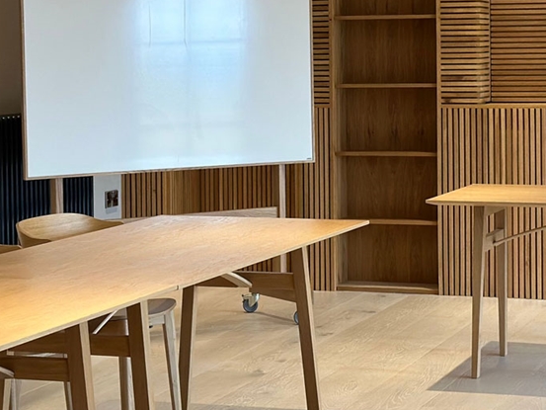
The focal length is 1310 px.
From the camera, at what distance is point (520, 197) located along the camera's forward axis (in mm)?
5781

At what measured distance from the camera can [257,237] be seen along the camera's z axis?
4713 mm

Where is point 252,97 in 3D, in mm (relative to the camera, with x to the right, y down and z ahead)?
(-115, -604, 7360)

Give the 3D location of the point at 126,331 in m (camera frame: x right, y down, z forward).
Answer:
(-0.52, 0.45, 4.71)

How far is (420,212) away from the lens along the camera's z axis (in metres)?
8.19

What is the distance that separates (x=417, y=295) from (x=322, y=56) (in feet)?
5.16

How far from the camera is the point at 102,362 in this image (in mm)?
6351

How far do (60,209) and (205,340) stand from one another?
3.24 feet

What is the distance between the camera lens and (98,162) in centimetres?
688

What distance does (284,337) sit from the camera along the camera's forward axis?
6.77 metres

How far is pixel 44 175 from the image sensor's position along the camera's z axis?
21.9ft

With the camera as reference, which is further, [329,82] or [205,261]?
[329,82]

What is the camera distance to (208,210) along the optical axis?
28.2 ft

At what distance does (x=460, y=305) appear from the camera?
7563mm

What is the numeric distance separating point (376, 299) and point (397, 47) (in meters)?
1.58

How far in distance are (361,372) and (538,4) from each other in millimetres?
3040

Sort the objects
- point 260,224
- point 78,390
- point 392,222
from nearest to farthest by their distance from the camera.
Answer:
point 78,390 → point 260,224 → point 392,222

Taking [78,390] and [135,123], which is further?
[135,123]

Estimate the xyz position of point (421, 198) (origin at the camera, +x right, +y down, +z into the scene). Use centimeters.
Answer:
(93, -4, 819)

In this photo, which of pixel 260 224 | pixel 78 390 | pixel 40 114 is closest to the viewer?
pixel 78 390

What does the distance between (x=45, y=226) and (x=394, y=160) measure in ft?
11.4

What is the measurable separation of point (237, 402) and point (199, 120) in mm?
2210
